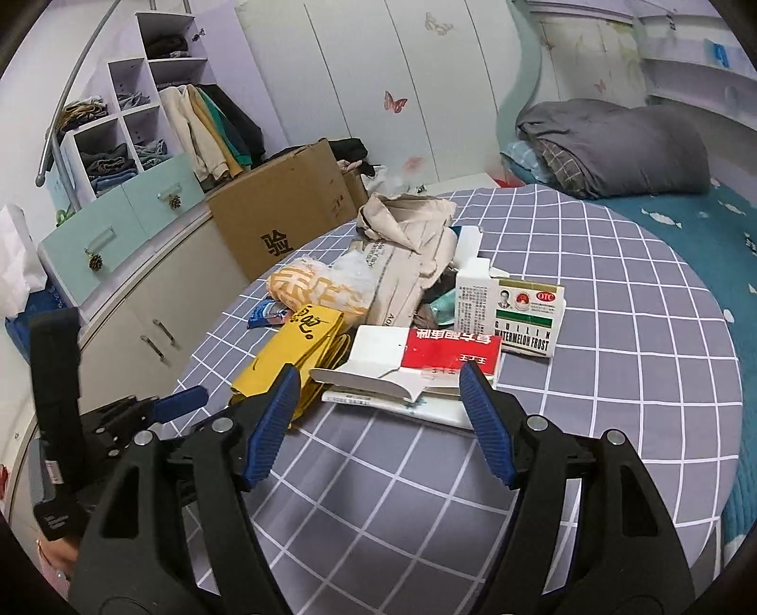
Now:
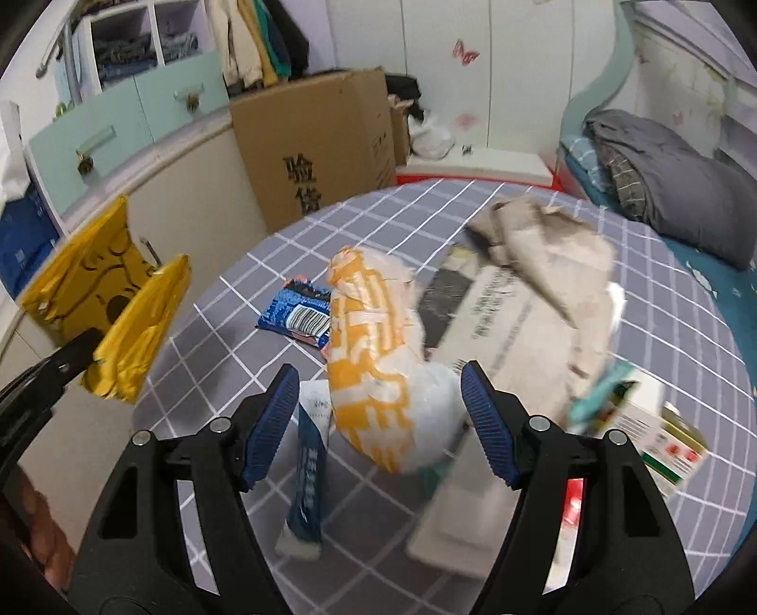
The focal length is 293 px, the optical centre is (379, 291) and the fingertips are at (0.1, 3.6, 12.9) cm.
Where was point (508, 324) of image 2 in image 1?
[380, 268]
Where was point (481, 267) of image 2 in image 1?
[365, 246]
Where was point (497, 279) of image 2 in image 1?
[374, 248]
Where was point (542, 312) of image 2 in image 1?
[400, 254]
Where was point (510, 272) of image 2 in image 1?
[381, 242]
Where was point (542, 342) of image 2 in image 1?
[402, 269]
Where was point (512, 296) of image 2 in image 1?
[382, 253]
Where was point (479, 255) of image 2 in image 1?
[364, 240]
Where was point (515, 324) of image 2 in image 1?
[384, 266]
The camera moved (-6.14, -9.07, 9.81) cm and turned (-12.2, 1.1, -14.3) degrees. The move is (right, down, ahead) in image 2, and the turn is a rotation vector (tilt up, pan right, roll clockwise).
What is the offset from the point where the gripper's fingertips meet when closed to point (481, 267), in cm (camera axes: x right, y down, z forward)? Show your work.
Match in image 1: (365, 246)
Lens distortion: small
Without the rotation = (365, 246) rotated by (12.2, -1.1, 14.3) degrees = (379, 177)
Parallax in x = 379 - 481 = -102 px
Pixels from centre = 379 - 379 = 0 px
Depth = (focal length * move right - pixels from centre * move ahead) / parallax = (293 * (-6.14) - 0 * 9.81) / (-102) = (-1799.02 - 0) / (-102) = -1799.02 / (-102) = 17.6 cm
Right of the camera ~ 6.4 cm
Down from the camera ~ -1.6 cm
From the fingertips = (right, down, depth) - fingertips = (6.4, -1.6, 17.6) - (0.1, 3.6, 12.9) = (6.3, -5.2, 4.7) cm
Would the fingertips close on that exact spot? no
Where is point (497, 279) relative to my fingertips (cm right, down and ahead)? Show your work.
Match in image 1: (374, 248)
Lens distortion: small
Without the rotation = (374, 248) rotated by (12.2, -1.1, 14.3) degrees = (387, 181)
Parallax in x = 387 - 497 = -110 px
Pixels from centre = 387 - 379 = 8 px
Depth = (focal length * move right - pixels from centre * move ahead) / parallax = (293 * (-6.14) - 8 * 9.81) / (-110) = (-1799.02 - 78.48) / (-110) = -1877.5 / (-110) = 17.1 cm
Right of the camera ~ 7.3 cm
Down from the camera ~ -0.7 cm
From the fingertips = (right, down, depth) - fingertips = (7.3, -0.7, 17.1) - (0.1, 3.6, 12.9) = (7.2, -4.3, 4.2) cm
Would the fingertips close on that exact spot? no
